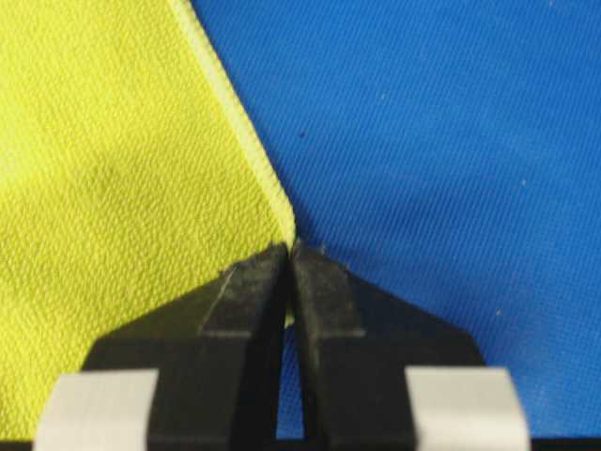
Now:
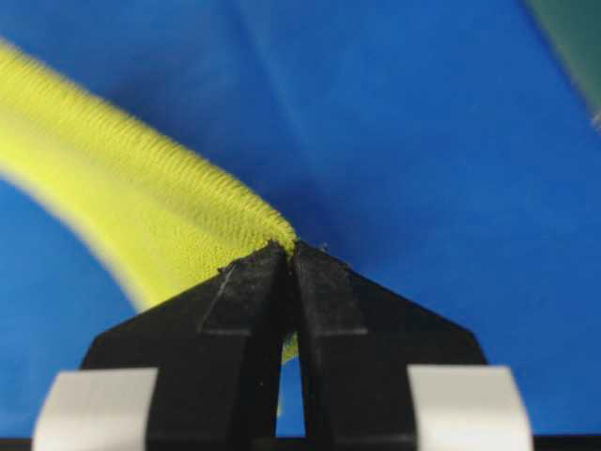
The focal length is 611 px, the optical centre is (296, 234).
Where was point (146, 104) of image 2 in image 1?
out of view
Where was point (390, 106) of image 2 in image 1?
out of view
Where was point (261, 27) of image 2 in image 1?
out of view
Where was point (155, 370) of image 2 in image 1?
on the gripper
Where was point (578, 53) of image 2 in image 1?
out of view
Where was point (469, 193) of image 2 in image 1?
[413, 103]
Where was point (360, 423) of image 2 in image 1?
on the gripper
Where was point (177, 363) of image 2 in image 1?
on the gripper
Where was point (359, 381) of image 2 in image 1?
on the gripper
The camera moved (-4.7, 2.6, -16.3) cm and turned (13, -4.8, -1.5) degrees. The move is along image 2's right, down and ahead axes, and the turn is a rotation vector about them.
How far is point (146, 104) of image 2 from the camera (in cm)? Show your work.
In image 1: out of view, so can't triangulate
Estimated depth ≈ 36.3 cm
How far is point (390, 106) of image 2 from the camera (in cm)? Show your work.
In image 1: out of view, so can't triangulate
Estimated depth ≈ 35.9 cm
